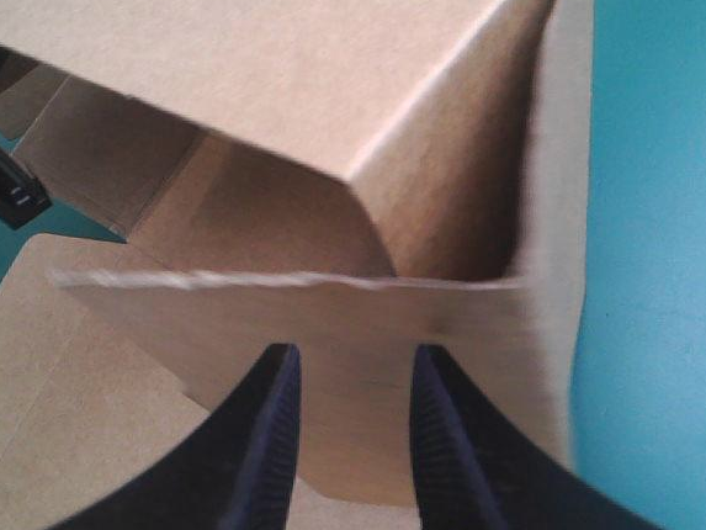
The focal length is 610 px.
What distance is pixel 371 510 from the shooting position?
0.29 metres

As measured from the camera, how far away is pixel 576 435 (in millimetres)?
267

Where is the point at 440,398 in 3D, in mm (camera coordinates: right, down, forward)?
(14, 21, 97)

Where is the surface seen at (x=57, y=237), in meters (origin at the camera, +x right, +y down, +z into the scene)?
(-0.211, -0.020, 0.435)

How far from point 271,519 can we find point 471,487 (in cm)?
3.4

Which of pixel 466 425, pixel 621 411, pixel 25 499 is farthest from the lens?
pixel 25 499

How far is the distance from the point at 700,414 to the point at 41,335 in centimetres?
38.5

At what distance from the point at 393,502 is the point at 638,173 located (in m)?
0.19

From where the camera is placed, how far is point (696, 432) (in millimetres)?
250

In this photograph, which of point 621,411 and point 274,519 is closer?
point 274,519

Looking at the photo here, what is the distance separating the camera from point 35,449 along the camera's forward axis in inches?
15.29

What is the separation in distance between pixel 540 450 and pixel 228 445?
1.65 inches

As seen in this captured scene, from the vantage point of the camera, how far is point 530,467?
0.261ft

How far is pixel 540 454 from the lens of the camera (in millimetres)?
84

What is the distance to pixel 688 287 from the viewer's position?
0.27 meters

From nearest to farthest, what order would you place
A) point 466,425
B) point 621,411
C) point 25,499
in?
point 466,425 < point 621,411 < point 25,499

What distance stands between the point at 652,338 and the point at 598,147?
97 mm

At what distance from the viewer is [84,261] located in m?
0.42

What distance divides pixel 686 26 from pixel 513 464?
0.990 ft

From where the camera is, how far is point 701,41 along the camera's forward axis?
29.7cm

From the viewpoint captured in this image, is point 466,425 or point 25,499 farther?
point 25,499

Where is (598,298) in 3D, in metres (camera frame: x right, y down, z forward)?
(0.110, 0.015, 0.278)

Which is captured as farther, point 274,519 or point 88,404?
point 88,404
